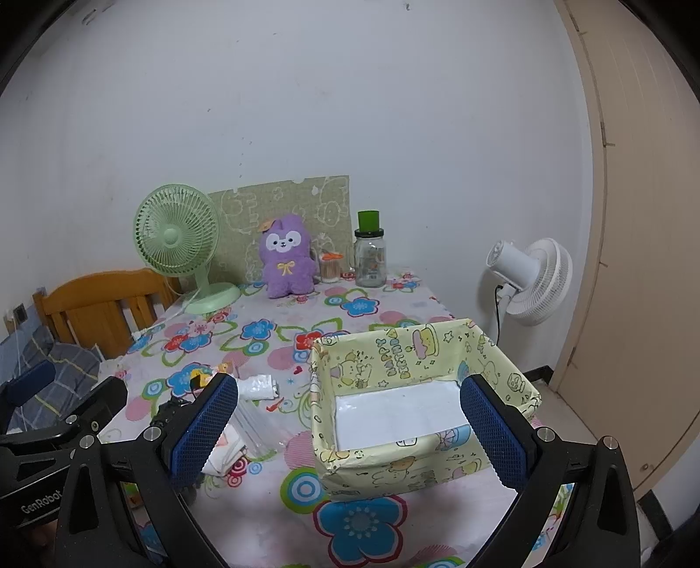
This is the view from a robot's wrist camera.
the spot at column 203, row 241 camera distance: 52.5 cm.
lens-to-spot at column 164, row 252 distance: 49.1 cm.
the spot at column 540, row 390 camera range: 113.3 cm.
farther of the spot at column 537, row 206 and the spot at column 148, row 202: The spot at column 537, row 206.
the spot at column 305, row 367 distance from lens: 41.1 cm.
